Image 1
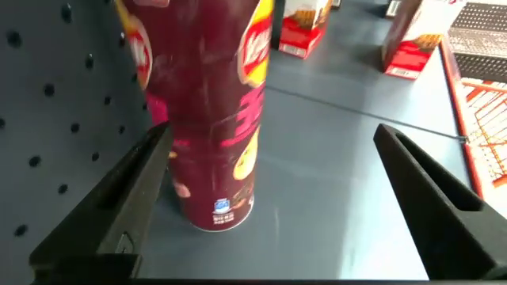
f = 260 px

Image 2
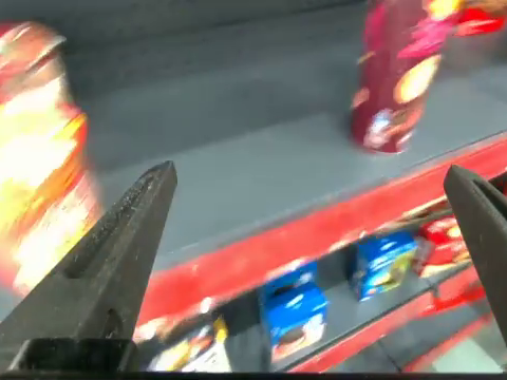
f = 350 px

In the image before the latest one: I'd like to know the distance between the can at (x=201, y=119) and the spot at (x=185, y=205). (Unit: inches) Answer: 3.6 inches
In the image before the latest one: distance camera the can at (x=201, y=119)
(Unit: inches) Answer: 4.9 inches
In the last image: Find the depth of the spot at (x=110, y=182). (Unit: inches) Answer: 12.7 inches
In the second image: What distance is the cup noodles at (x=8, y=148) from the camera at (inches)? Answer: 7.9 inches
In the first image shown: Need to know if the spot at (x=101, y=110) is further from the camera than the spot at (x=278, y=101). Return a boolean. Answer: false
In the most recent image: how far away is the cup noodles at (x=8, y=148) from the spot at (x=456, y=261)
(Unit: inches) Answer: 27.8 inches
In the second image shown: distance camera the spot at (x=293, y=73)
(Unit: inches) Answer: 17.9 inches
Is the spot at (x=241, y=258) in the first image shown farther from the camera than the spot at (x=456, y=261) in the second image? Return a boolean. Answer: false
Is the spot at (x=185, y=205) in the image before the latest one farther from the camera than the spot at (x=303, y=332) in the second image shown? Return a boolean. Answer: false
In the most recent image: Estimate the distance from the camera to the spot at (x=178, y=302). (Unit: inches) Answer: 11.2 inches
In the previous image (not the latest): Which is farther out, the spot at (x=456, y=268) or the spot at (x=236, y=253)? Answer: the spot at (x=236, y=253)
